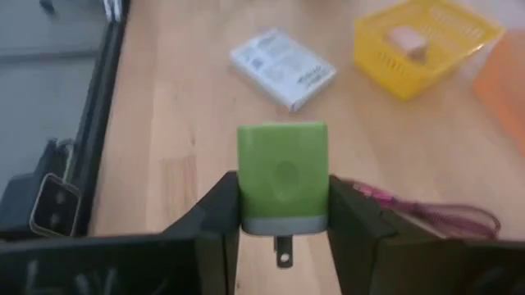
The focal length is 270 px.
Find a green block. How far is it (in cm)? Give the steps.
Pixel: (282, 177)
Edge pixels: (281, 124), (285, 235)
Size in pixels = √((285 - 281)² + (235 - 124)²) = 111 px
Real size ≈ 3.5 cm
Depth = focal length · real size / size in pixels = 270 · 3.5 / 111 = 8.5 cm
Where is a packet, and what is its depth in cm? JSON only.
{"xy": [281, 67], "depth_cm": 32.6}
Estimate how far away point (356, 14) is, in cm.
42.6
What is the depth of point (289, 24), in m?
0.40
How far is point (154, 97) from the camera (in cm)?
31.2
